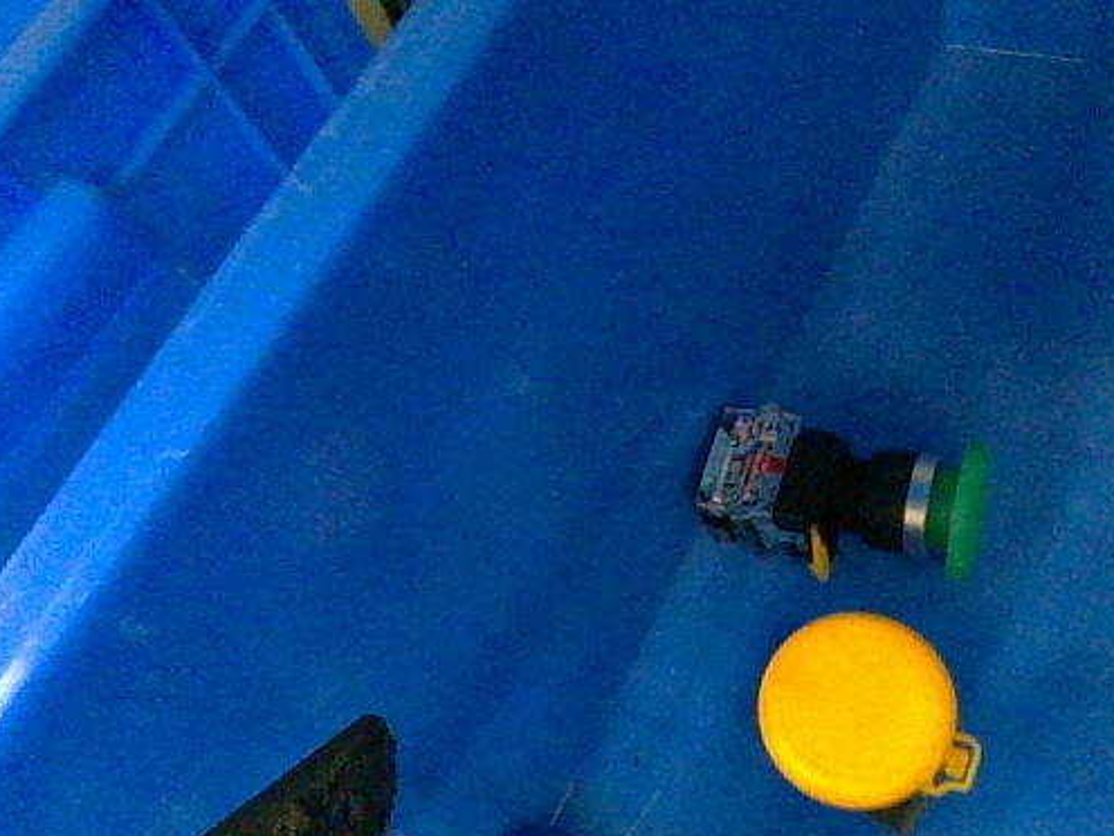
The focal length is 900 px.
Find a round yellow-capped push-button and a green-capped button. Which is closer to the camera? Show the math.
Round yellow-capped push-button: pixel (861, 709), depth ≈ 19.7 cm
Green-capped button: pixel (856, 486), depth ≈ 24.7 cm
Compare the depths: 19.7 < 24.7
Answer: round yellow-capped push-button
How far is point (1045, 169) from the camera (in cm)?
31.5
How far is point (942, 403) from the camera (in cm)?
28.7
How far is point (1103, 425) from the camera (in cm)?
27.1
